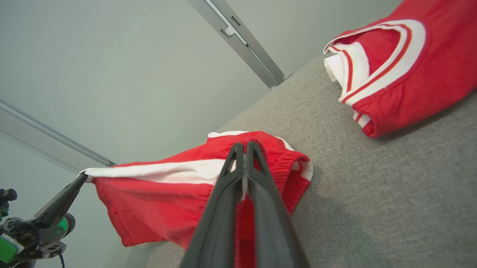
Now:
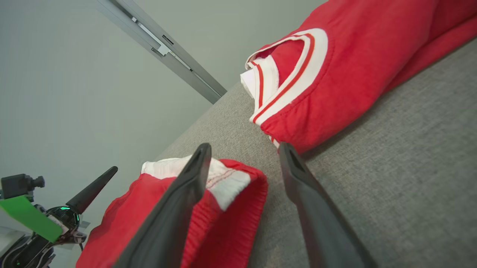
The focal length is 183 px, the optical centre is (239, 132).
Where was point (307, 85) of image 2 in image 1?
[402, 73]
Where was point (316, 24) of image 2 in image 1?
[411, 15]
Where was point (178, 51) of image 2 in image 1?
[243, 32]
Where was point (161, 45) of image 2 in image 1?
[228, 26]
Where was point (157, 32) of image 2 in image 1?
[226, 13]
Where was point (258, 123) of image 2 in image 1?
[348, 102]
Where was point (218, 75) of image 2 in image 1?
[278, 58]
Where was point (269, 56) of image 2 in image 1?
[357, 43]
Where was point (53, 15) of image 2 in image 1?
out of view
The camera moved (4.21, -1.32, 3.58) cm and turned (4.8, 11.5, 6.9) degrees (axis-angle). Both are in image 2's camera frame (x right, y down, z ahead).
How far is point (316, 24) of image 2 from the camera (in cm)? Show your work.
In image 1: (411, 15)
Lens distortion: too large to triangulate
Depth: about 16.7 cm
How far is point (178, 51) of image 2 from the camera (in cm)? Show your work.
In image 1: (243, 32)
Lens distortion: small
With the camera's turn undone = (243, 32) rotated by (-4.8, -11.5, -6.9) degrees = (196, 52)
Disparity in x = 196 - 178 = 18 px
Pixels from centre = 196 - 239 = -43 px
Depth = (focal length * move right - pixels from centre * move ahead) / disparity = (183 * 4.21 - (-43) * 3.58) / 18 = (770.43 - (-153.94)) / 18 = 924.37 / 18 = 51.4 cm
